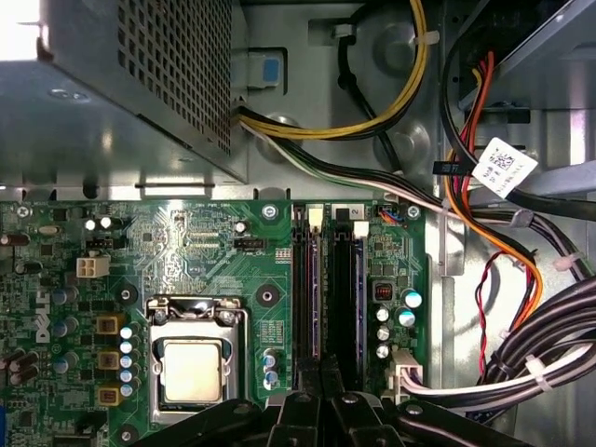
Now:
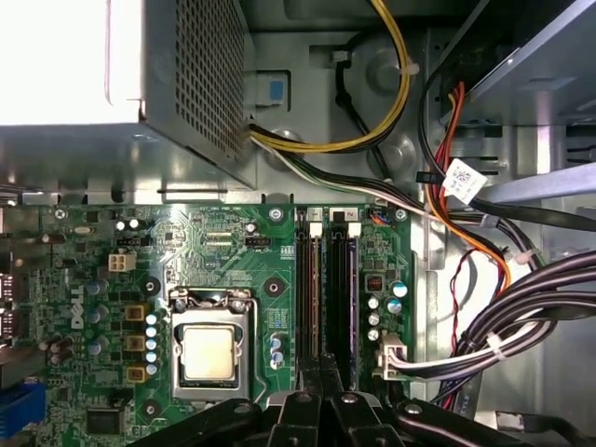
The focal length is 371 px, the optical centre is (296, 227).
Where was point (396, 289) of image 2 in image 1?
[408, 298]
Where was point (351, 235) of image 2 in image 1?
[357, 235]
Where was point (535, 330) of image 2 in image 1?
[589, 354]
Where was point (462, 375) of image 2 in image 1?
[495, 408]
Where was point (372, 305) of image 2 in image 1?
[380, 317]
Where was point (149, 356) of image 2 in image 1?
[124, 375]
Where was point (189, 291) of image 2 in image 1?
[170, 299]
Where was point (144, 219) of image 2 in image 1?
[119, 217]
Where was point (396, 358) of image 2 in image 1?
[410, 380]
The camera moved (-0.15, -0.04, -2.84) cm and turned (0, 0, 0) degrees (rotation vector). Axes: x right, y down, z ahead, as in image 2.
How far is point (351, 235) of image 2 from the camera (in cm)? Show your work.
Same point in image 1: (357, 235)
Lens distortion: small
Corrected for the turn = (357, 235) rotated by (0, 0, 0) degrees = (357, 235)
Disparity in x = 357 - 351 = 6 px, too small to triangulate
Depth by eye ~ 20.1 cm
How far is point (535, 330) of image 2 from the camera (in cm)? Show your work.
Same point in image 1: (589, 354)
Lens distortion: small
Corrected for the turn = (589, 354) rotated by (0, 0, 0) degrees = (589, 354)
Disparity in x = 589 - 535 = 54 px
Pixels from centre = 589 - 296 = 293 px
Depth = (focal length * move right - pixels from centre * move ahead) / disparity = (371 * (-0.15) - 293 * (-2.84)) / 54 = (-55.65 - (-832.12)) / 54 = 776.47 / 54 = 14.4 cm
